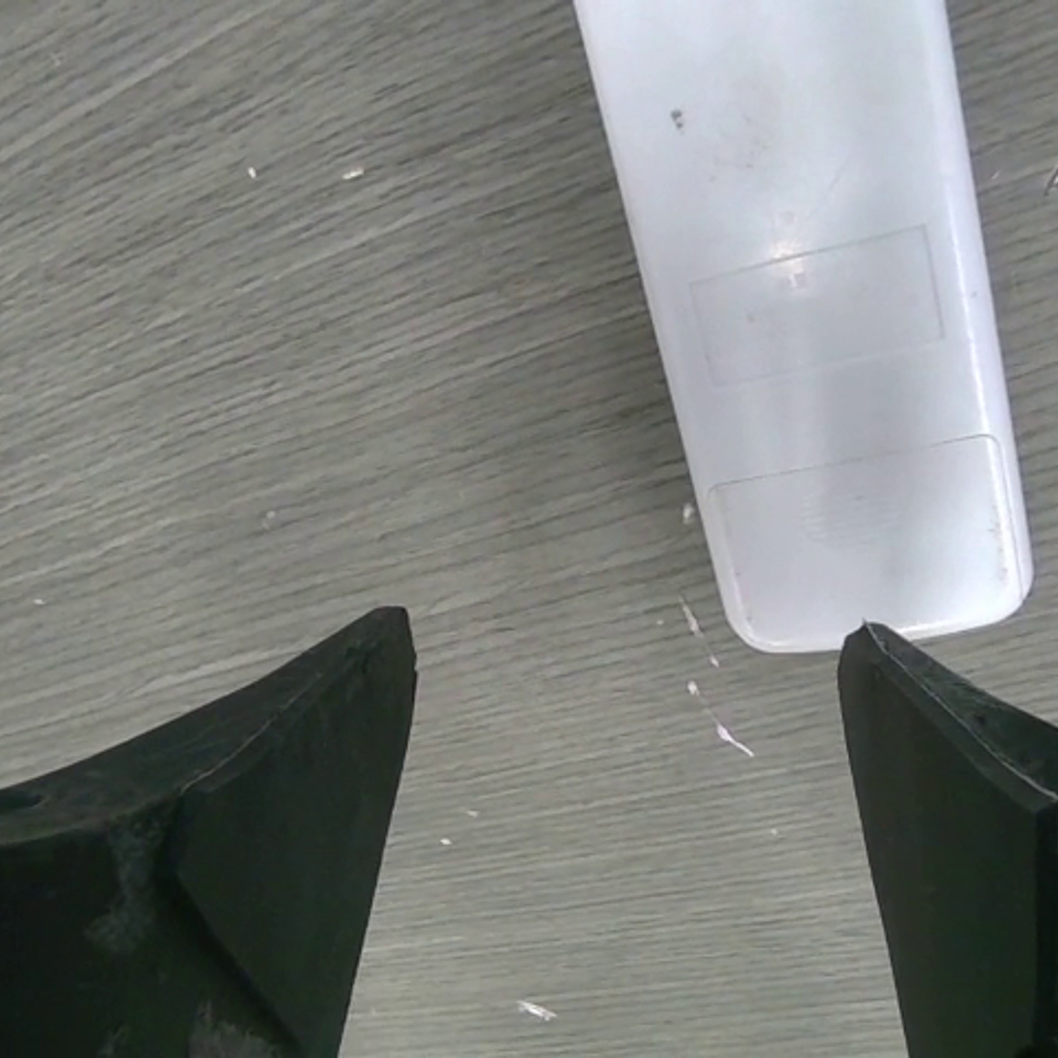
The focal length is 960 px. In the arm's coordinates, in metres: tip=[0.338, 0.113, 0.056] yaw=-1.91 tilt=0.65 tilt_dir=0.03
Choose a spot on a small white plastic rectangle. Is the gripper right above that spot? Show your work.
Small white plastic rectangle: at (779, 100)
Where the gripper would land: (686, 556)
Offset right in the image ~ 0.017 m
Offset up in the image ~ 0.081 m
Image right, in the arm's axes = (cos(yaw), sin(yaw)) = (cos(-1.91), sin(-1.91)) = (-0.333, -0.943)
Image up, in the arm's axes = (-sin(yaw), cos(yaw)) = (0.943, -0.333)
Move = offset right * image right + offset up * image up = 0.017 * (-0.333, -0.943) + 0.081 * (0.943, -0.333) = (0.071, -0.043) m
Goal = tip + move = (0.338, 0.113) + (0.071, -0.043) = (0.409, 0.070) m
Length of the move = sqrt(0.071**2 + (-0.043)**2) = 0.083 m
Lined up (within 0.02 m)? 0.083 >= 0.02, so no
